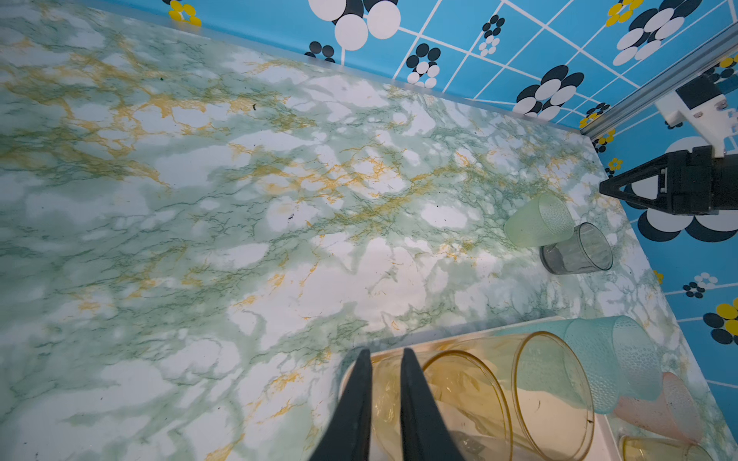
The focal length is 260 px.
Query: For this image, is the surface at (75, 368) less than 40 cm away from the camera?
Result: yes
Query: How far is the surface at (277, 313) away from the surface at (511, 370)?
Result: 22.6 cm
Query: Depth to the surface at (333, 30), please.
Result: 43.0 cm
